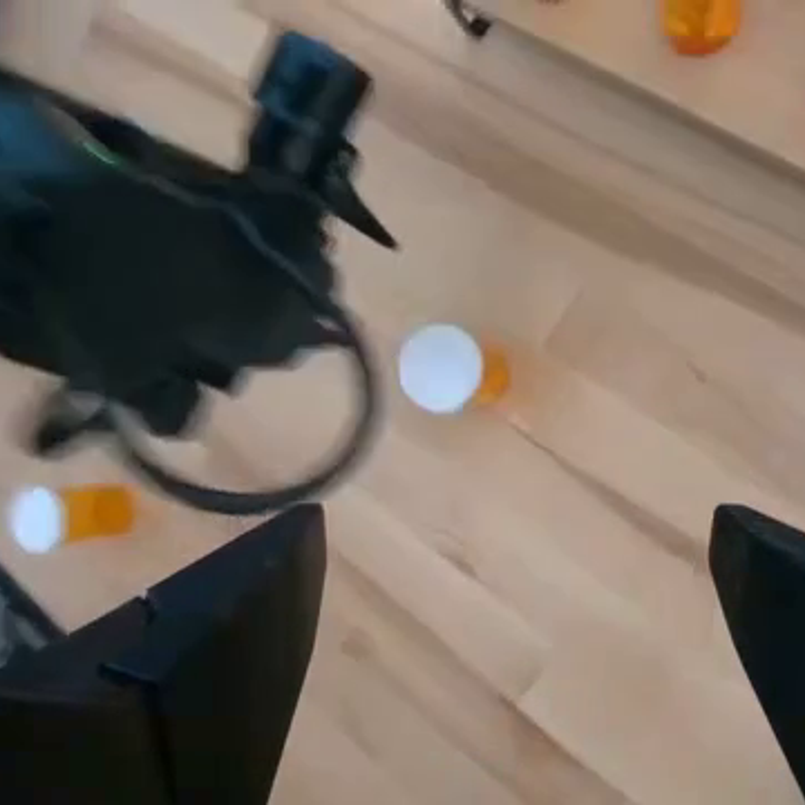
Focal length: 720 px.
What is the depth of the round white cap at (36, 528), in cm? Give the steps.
Physical size ≈ 4.3 cm
Opposite edges: (36, 488), (36, 553)
Apparent size = 553 − 488 = 65 px
Distance from the camera = focal length × physical size ÷ apparent size = 720 × 4.3 ÷ 65 = 47.6 cm
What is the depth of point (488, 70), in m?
0.442
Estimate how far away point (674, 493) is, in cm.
39.7
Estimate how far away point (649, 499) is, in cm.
40.1
